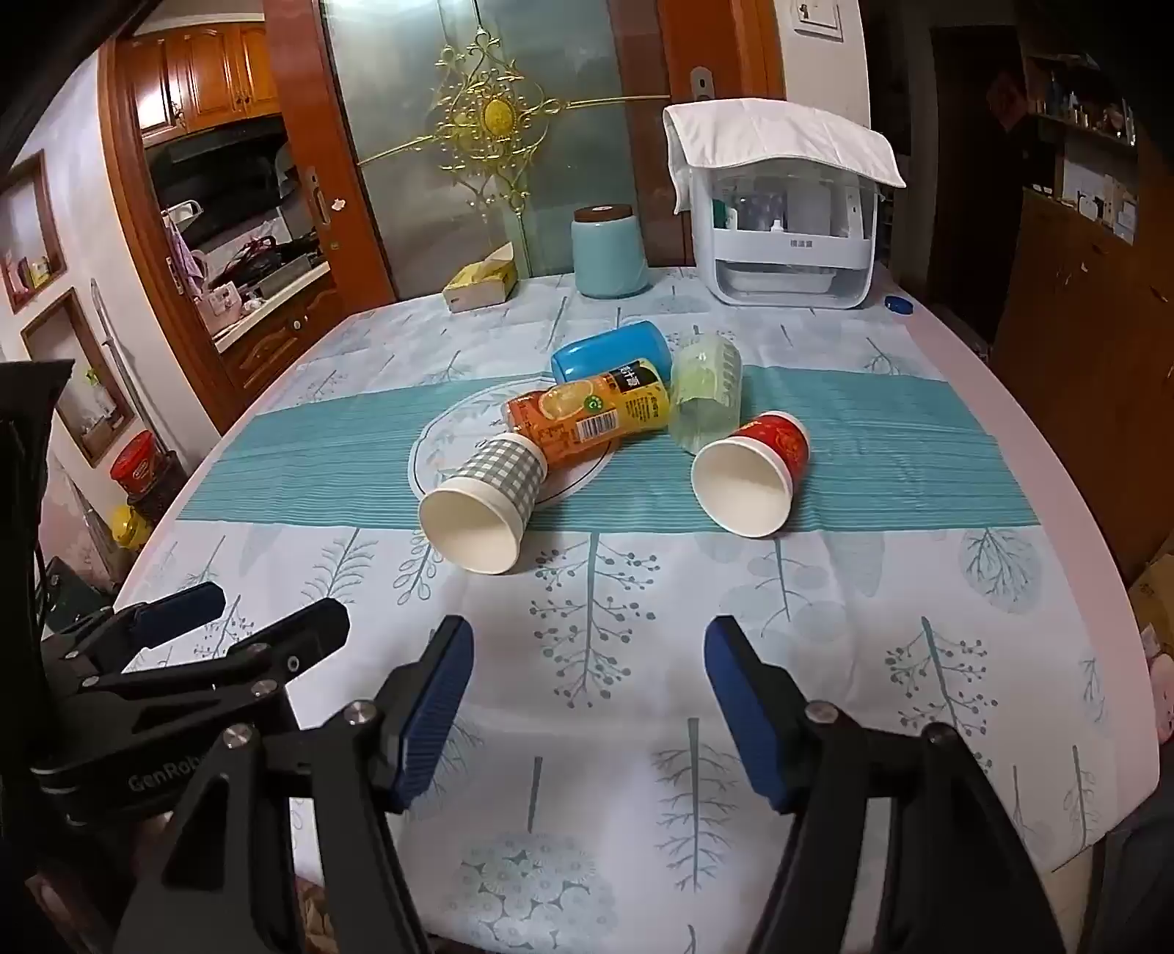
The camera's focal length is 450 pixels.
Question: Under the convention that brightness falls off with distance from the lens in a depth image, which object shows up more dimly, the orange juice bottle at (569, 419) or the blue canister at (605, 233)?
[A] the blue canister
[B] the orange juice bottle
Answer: [A]

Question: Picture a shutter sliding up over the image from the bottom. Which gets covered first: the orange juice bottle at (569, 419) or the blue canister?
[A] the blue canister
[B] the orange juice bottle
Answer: [B]

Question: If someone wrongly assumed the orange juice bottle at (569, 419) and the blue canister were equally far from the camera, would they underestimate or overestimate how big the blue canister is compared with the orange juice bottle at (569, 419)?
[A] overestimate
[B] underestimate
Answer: [B]

